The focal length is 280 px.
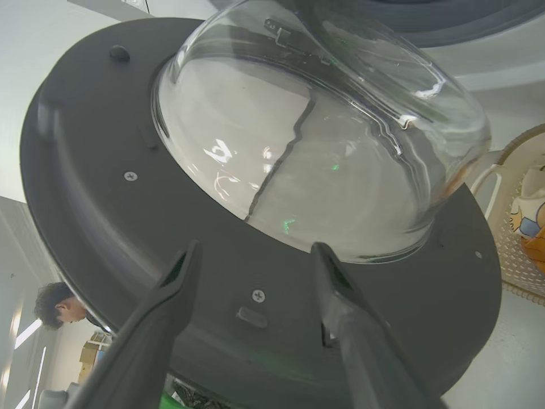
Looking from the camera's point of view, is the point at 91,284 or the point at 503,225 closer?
the point at 91,284

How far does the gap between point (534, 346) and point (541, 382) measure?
0.048 m

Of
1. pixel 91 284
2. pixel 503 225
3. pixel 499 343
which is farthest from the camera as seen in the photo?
pixel 499 343

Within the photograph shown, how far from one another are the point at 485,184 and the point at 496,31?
0.210 metres

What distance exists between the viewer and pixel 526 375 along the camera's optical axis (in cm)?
42.8

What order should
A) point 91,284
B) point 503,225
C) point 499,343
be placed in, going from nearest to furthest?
1. point 91,284
2. point 503,225
3. point 499,343

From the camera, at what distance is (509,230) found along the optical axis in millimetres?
418

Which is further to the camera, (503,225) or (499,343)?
(499,343)

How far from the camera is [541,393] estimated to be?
1.323 feet

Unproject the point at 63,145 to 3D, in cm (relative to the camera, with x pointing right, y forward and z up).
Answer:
(-10.8, 13.6, 3.0)

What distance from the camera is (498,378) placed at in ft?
1.507

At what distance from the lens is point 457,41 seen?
32.9 centimetres

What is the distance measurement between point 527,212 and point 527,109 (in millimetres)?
151

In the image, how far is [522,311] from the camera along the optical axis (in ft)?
1.506

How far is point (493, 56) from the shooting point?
33.8 centimetres

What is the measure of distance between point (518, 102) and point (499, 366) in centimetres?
40.6

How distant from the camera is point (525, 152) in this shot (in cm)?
41.1

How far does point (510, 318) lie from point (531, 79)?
14.26 inches

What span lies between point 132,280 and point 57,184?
6.0cm

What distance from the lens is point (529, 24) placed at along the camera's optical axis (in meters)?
0.290

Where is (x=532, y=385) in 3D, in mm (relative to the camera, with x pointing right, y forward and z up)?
(377, 417, -263)

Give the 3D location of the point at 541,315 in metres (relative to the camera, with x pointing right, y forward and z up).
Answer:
(0.400, 0.436, -0.165)
